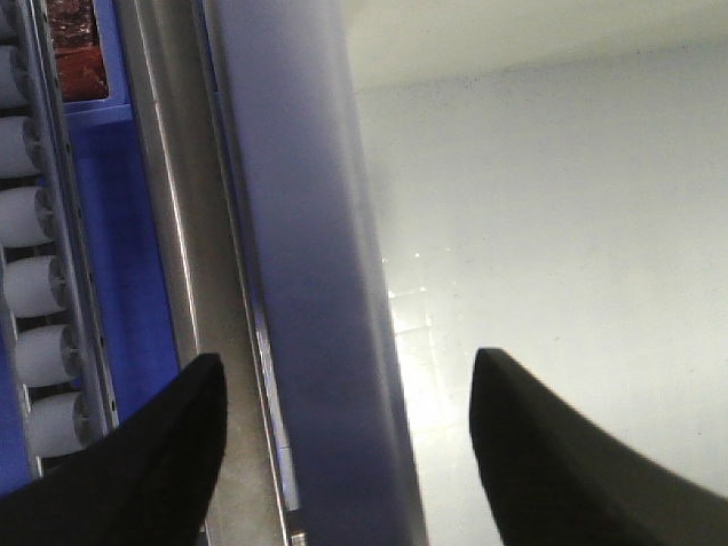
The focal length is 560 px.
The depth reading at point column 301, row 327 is 8 cm.
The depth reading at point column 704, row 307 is 32 cm.
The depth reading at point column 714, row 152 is 32 cm.
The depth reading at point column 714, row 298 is 32 cm.
